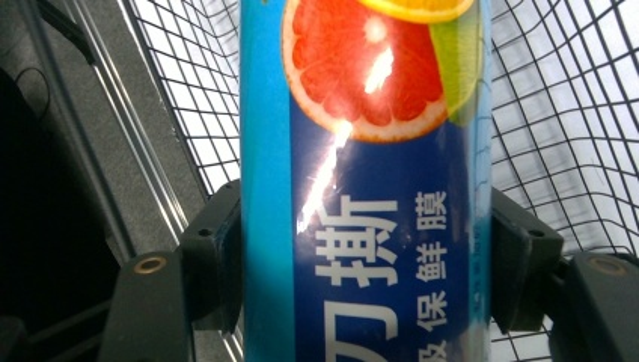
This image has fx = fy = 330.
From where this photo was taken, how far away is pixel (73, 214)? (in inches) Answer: approximately 40.9 in
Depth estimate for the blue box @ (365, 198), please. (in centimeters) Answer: approximately 5.3 cm
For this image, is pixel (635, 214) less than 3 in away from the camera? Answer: no
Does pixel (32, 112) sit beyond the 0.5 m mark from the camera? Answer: yes
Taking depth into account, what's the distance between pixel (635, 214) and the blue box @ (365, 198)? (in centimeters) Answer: approximately 16.5 cm
